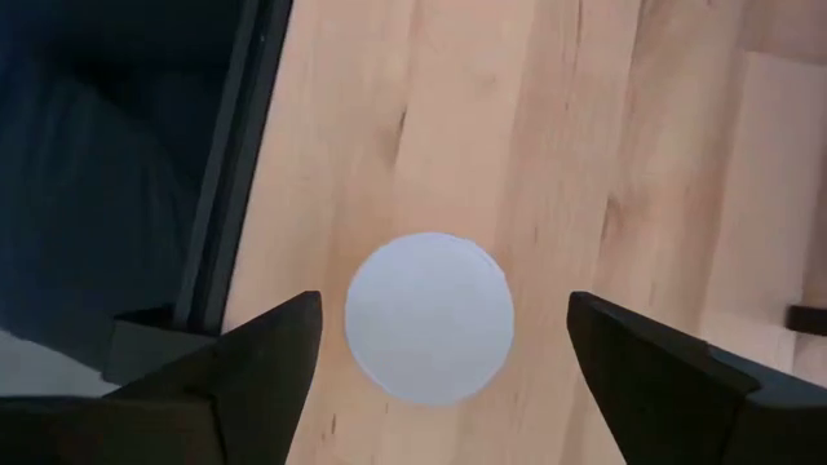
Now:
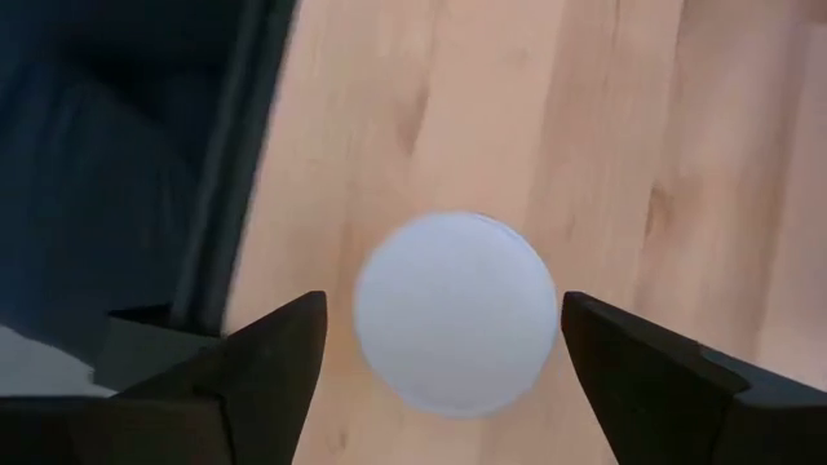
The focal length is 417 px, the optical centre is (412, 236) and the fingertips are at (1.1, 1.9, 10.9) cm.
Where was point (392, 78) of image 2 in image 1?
[374, 102]
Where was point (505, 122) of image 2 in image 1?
[477, 142]
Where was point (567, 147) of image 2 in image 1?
[533, 164]
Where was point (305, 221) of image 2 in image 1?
[297, 227]
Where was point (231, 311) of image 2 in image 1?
[229, 312]
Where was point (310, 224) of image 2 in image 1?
[302, 230]
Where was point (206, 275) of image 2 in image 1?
[205, 279]
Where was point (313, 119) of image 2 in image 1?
[303, 136]
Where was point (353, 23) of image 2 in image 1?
[338, 51]
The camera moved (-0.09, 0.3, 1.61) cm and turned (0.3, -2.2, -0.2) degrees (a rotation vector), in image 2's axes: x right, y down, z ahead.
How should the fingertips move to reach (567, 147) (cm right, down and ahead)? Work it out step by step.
Same point in image 1: (533, 164)
Lens distortion: small, but there's too little parallax to triangulate reliably
Depth ≈ 15.2 cm
Right of the camera = (x − centre x) × depth ÷ focal length = (567 − 412) × 15.2 ÷ 417 = 5.6 cm
Down from the camera = (y − centre y) × depth ÷ focal length = (147 − 236) × 15.2 ÷ 417 = -3.2 cm
Offset = (right, down, depth) − fingertips = (5.6, -3.2, 15.2) − (1.1, 1.9, 10.9) = (4.5, -5.1, 4.3) cm
Between the fingers? no
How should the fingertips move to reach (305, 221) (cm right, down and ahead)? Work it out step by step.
Same point in image 1: (297, 227)
Lens distortion: small
Corrected for the turn = (297, 227) rotated by (-0.3, 2.2, 0.2) degrees = (314, 229)
Parallax in x = 314 − 305 = 9 px, too small to triangulate
Depth ≈ 14.6 cm
Right of the camera = (x − centre x) × depth ÷ focal length = (305 − 412) × 14.6 ÷ 417 = -3.7 cm
Down from the camera = (y − centre y) × depth ÷ focal length = (221 − 236) × 14.6 ÷ 417 = -0.5 cm
Offset = (right, down, depth) − fingertips = (-3.7, -0.5, 14.6) − (1.1, 1.9, 10.9) = (-4.8, -2.4, 3.7) cm
Between the fingers? no
